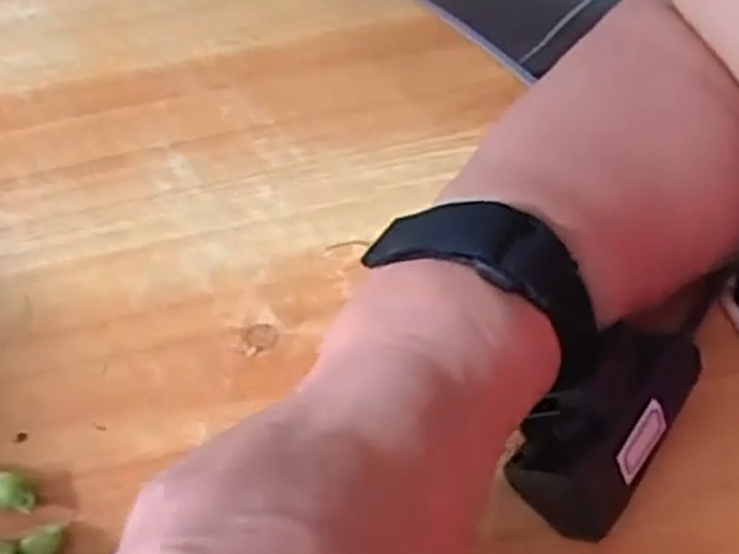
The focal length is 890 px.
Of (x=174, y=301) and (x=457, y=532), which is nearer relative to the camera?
(x=457, y=532)

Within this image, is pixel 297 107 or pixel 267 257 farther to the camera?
pixel 297 107

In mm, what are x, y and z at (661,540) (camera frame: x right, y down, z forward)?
(92, 83, 277)

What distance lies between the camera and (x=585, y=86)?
30.8cm

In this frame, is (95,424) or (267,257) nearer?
(95,424)

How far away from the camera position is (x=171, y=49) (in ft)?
1.524

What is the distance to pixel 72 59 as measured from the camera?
0.466m

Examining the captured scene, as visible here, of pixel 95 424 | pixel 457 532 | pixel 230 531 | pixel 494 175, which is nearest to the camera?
pixel 230 531

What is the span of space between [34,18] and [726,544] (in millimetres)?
431

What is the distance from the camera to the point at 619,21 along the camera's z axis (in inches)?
12.87

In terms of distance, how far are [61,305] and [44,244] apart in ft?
0.123

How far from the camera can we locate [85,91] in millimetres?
450

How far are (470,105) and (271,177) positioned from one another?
0.322ft

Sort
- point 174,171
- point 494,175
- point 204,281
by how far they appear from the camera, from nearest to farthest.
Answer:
point 494,175, point 204,281, point 174,171

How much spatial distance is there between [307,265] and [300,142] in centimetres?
7.3

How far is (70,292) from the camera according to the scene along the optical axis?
371mm

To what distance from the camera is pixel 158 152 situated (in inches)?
16.47

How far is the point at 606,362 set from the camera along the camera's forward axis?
10.53 inches

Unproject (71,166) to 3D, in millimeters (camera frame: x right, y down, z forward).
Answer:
(-137, -51, 416)

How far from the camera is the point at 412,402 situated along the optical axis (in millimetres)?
217

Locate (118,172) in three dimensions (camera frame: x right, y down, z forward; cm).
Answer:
(-11.4, -4.8, 41.1)

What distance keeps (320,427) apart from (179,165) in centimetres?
22.9

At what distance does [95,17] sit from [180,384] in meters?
0.255
